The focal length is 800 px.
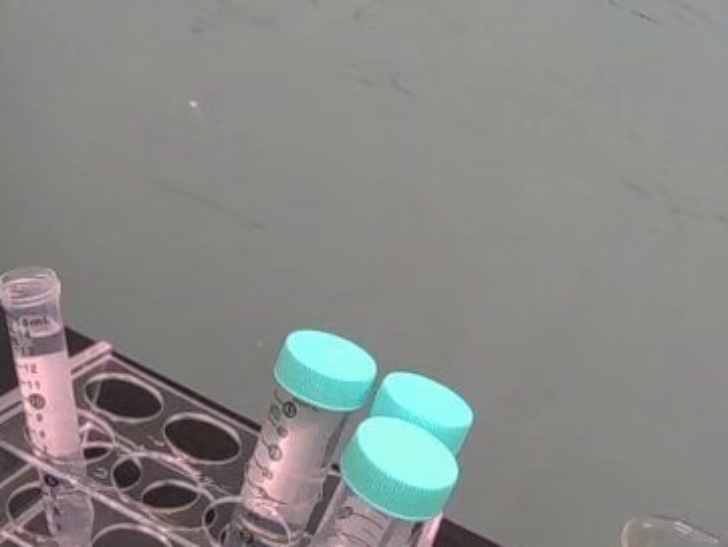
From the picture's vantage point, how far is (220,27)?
75.7 centimetres

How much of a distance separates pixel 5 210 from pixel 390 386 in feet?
2.425

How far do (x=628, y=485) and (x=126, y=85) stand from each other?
2.063 feet

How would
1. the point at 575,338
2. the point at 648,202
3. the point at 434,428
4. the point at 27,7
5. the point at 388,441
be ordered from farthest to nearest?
the point at 27,7
the point at 575,338
the point at 648,202
the point at 434,428
the point at 388,441

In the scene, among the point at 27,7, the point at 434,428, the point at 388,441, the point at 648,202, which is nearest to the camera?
the point at 388,441

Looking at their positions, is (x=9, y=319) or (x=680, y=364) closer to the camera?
(x=9, y=319)

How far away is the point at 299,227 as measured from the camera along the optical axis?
78.6cm

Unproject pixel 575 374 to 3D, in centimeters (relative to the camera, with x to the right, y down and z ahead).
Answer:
(19.9, 9.6, 74.7)

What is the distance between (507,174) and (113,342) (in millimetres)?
470

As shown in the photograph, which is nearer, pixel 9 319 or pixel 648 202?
pixel 9 319

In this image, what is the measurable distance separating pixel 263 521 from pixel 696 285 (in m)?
0.534

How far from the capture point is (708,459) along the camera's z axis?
0.731m

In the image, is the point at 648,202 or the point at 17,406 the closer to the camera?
the point at 17,406

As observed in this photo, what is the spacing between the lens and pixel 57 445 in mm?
260

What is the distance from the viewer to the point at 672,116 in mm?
669

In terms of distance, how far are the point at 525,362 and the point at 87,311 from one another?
482mm

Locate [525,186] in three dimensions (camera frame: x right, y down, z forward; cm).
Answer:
(14.2, -7.5, 71.6)

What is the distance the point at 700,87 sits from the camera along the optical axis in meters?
0.658

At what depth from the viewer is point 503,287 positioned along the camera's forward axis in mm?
745

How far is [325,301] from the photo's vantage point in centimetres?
79.9

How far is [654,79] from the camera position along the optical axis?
26.21 inches

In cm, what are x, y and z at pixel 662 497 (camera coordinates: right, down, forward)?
(28.8, 21.7, 75.4)
